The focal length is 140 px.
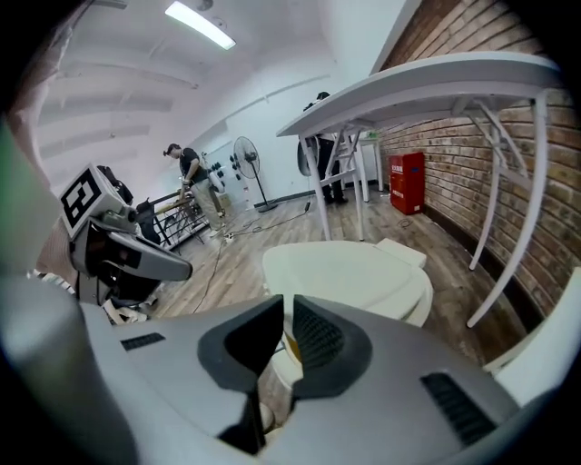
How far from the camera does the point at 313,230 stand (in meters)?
1.289

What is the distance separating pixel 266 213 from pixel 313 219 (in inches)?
41.78

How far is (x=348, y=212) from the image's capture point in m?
1.436

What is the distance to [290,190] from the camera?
268.9 cm

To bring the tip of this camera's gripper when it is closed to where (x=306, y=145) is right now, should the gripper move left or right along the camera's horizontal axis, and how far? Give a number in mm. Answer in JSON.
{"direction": "right", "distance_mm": 66}

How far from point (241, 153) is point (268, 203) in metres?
1.149

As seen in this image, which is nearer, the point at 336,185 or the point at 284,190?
the point at 336,185

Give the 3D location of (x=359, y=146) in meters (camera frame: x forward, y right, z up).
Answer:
(1.276, 0.752, 0.915)

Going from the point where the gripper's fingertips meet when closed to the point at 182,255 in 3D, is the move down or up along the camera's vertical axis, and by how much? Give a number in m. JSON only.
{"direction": "down", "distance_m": 0.344}

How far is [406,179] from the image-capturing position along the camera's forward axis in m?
0.890

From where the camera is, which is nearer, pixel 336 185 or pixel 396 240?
pixel 396 240

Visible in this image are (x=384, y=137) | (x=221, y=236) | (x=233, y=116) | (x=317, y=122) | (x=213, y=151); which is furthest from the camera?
(x=213, y=151)

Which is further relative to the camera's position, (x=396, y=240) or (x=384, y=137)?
(x=384, y=137)

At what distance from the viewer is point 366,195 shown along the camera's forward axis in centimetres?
152.5

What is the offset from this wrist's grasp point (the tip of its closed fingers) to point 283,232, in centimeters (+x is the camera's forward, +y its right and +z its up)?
(134.4, -7.9, 2.7)

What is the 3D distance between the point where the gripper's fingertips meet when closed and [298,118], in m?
0.459

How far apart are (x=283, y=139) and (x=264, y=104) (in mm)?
809

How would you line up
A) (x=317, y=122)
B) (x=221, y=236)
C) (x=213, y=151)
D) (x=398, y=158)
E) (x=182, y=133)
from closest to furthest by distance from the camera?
(x=317, y=122), (x=398, y=158), (x=221, y=236), (x=182, y=133), (x=213, y=151)

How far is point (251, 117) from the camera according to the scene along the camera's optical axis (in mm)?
2181

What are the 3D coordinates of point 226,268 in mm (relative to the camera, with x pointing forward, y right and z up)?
(1123, -581, -346)

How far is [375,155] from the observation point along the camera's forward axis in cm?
169.9

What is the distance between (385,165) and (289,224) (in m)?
1.550

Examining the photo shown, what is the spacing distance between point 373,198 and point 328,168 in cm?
133.5

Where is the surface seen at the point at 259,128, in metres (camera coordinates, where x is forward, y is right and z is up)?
(2.259, -0.633, 1.967)

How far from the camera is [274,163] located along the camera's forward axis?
8.254 feet

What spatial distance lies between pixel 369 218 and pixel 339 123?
1017mm

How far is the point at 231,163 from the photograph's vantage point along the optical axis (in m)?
4.559
